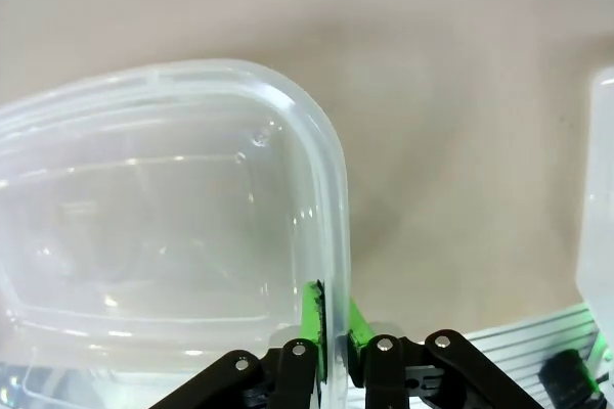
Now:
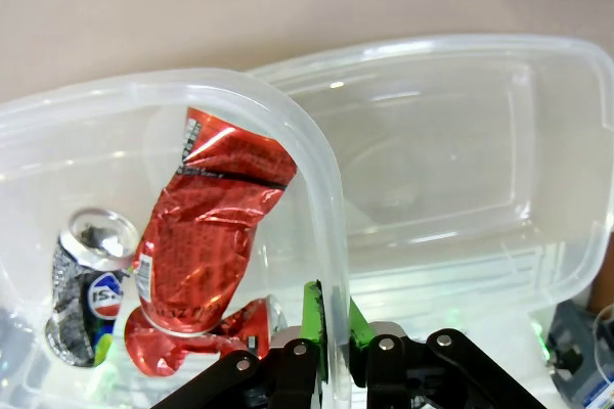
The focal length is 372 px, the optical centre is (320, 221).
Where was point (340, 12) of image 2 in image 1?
out of view
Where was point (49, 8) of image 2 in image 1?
out of view
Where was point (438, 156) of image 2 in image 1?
out of view
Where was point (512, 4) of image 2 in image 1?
out of view
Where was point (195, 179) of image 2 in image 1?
moved
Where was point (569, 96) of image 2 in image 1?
out of view
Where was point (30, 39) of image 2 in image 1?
out of view
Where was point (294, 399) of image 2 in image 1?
on the gripper
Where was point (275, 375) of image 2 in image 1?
on the gripper
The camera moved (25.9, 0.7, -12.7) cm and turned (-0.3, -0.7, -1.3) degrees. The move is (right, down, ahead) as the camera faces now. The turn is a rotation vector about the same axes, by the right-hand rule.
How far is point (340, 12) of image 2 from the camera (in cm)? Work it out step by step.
Match in image 1: out of view, so can't triangulate
Estimated depth ≈ 25.8 cm
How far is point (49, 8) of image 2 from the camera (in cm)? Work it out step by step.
Match in image 1: out of view, so can't triangulate
Estimated depth ≈ 24.2 cm
